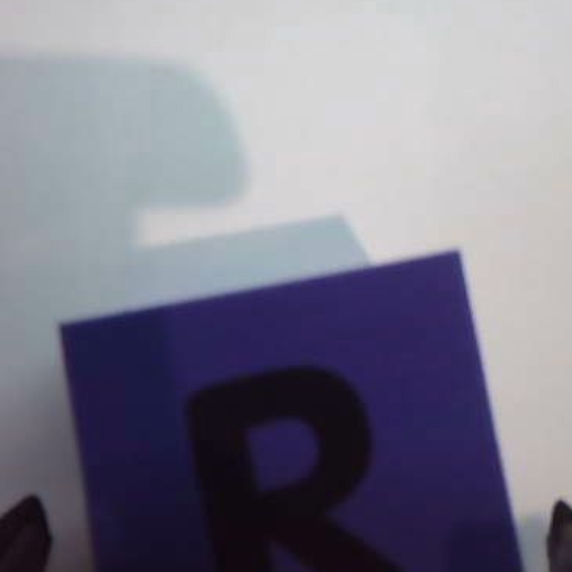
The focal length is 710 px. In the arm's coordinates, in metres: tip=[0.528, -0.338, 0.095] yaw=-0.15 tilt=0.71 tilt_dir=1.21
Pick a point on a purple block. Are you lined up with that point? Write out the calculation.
Purple block: at (290, 447)
Going straight down, the gripper lands at: (294, 526)
Offset right in the image: about -0.003 m
Offset up in the image: about 0.012 m
Image right, in the arm's axes = (cos(yaw), sin(yaw)) = (cos(-0.15), sin(-0.15)) = (0.989, -0.149)
Image up, in the arm's axes = (-sin(yaw), cos(yaw)) = (0.149, 0.989)
Move = offset right * image right + offset up * image up = -0.003 * (0.989, -0.149) + 0.012 * (0.149, 0.989) = (-0.001, 0.012) m
Goal = tip + move = (0.528, -0.338) + (-0.001, 0.012) = (0.527, -0.326) m
Distance to move = sqrt((-0.001)^2 + 0.012^2) = 0.012 m
Lined up (within 0.02 m)? 0.012 < 0.02, so yes
